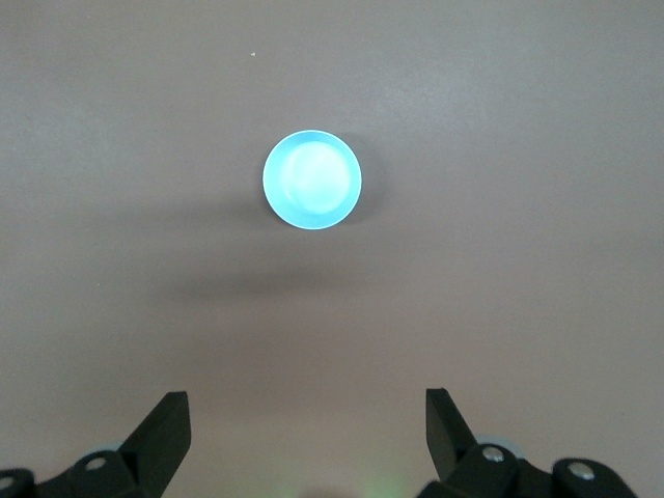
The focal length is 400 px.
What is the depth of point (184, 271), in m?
0.570
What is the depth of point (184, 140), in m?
0.521
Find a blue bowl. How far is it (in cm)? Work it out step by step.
Location: (311, 180)
Opposite edges: (311, 130), (311, 229)
Apparent size = 229 - 130 = 99 px
Physical size ≈ 12.5 cm
Distance = focal length × physical size / apparent size = 400 × 12.5 / 99 = 50.5 cm
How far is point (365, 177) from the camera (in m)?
0.524
